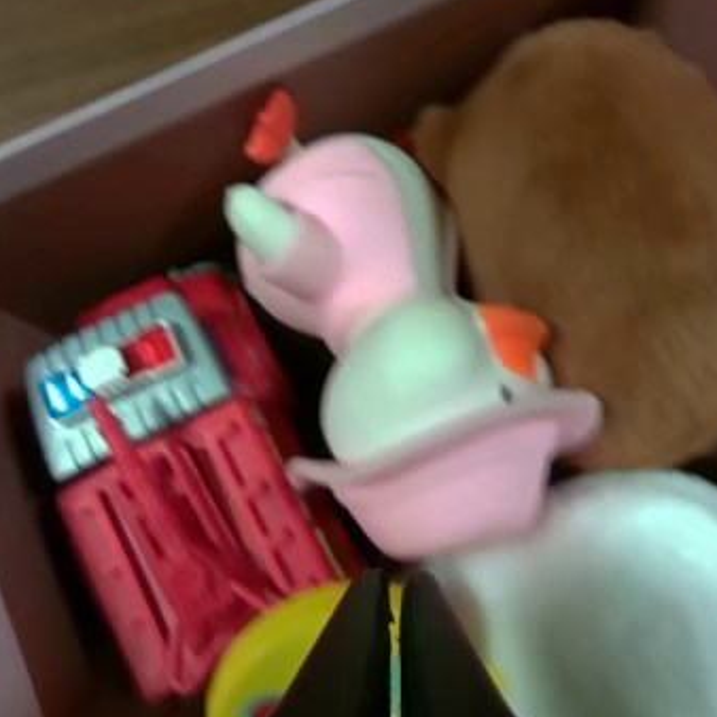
- Would taping a card over the left half of the image leave the red toy mostly uncovered?
- No
- Which way should the gripper drift, left or right, to bump into the red toy?
- Left
